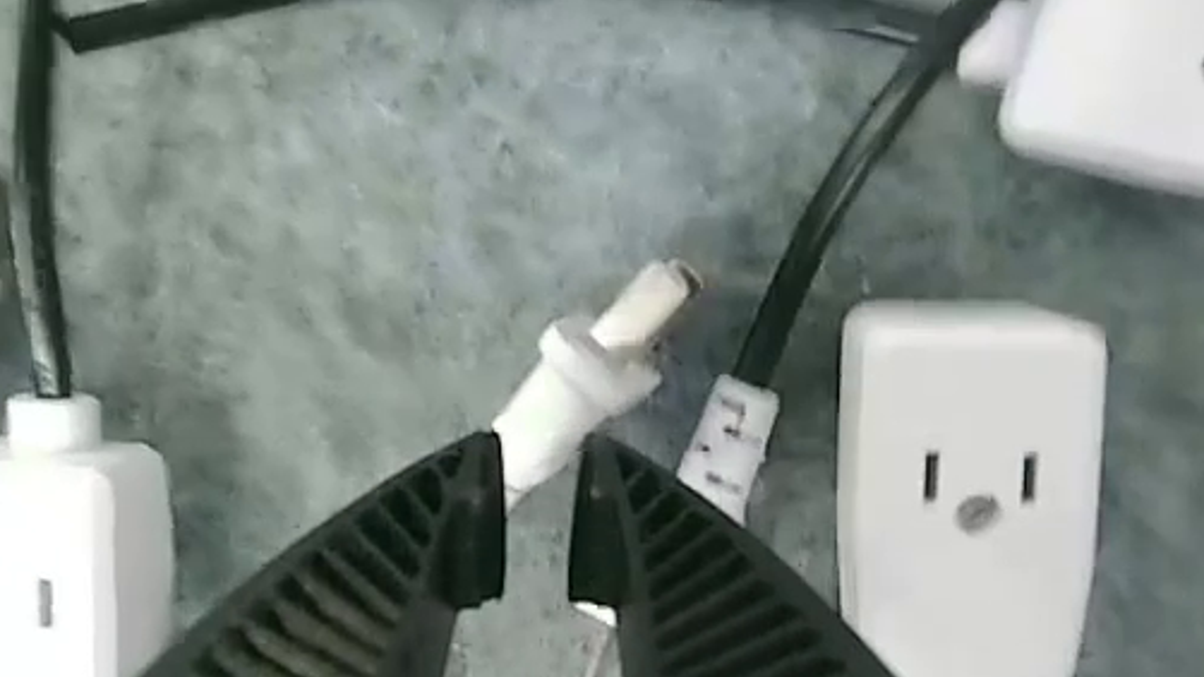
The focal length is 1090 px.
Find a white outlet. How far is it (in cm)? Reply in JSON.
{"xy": [977, 490], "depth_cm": 14.5}
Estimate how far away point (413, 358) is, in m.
0.173
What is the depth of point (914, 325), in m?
0.145
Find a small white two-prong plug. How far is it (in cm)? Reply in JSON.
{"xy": [581, 373], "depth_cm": 15.2}
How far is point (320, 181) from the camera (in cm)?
17.7
